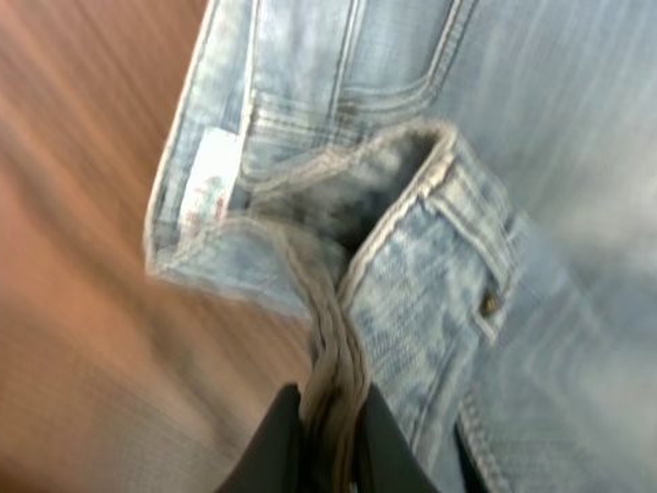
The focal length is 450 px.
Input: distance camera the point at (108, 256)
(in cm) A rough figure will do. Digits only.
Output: 18
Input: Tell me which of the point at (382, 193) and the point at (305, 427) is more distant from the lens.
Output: point at (382, 193)
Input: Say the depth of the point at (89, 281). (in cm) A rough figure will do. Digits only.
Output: 18
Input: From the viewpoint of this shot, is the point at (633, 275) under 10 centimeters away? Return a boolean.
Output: false
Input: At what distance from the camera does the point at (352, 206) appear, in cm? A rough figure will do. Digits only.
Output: 18
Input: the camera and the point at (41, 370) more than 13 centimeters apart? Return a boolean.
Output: true
